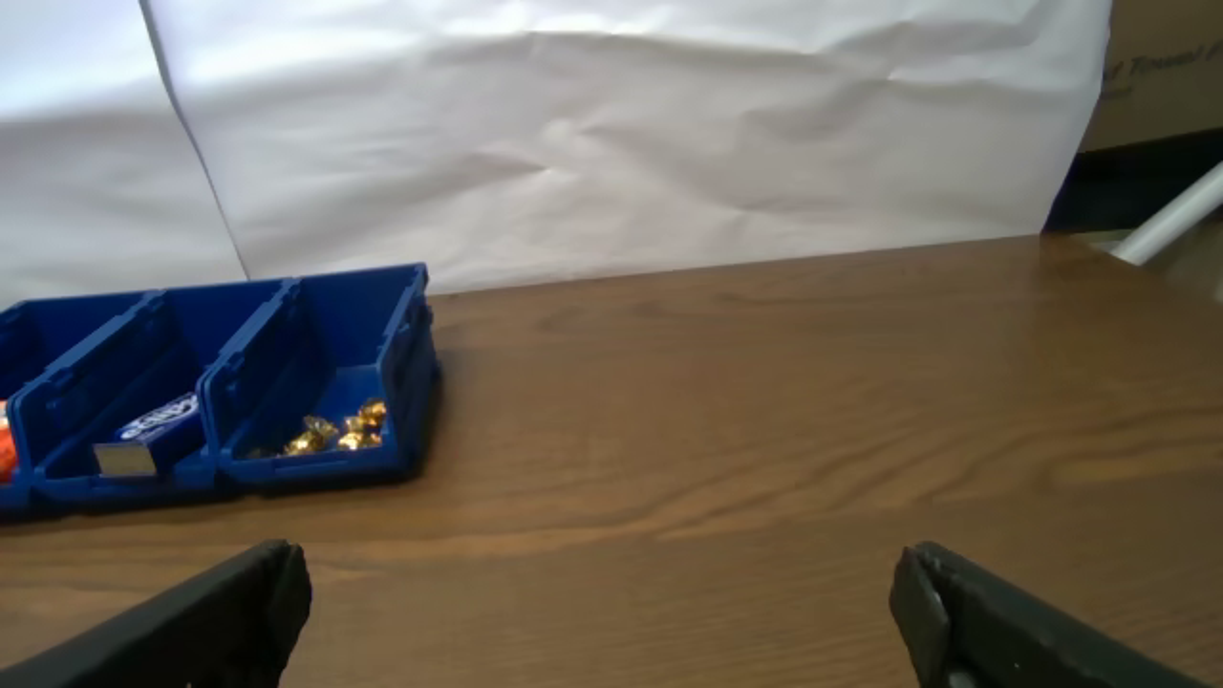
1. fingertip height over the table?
The drop is 0.173 metres.
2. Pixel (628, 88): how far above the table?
Its height is 0.178 metres.
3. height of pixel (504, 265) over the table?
It's 0.027 metres up.
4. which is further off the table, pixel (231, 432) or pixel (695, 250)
It's pixel (231, 432).
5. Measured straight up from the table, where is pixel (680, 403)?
Its height is 0.000 metres.
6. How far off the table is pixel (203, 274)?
It's 0.047 metres up.
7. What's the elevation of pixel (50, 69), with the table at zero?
It's 0.227 metres up.
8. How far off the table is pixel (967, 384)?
It's 0.000 metres up.
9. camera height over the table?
It's 0.248 metres up.
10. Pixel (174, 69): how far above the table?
It's 0.221 metres up.
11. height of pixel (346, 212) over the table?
Its height is 0.093 metres.
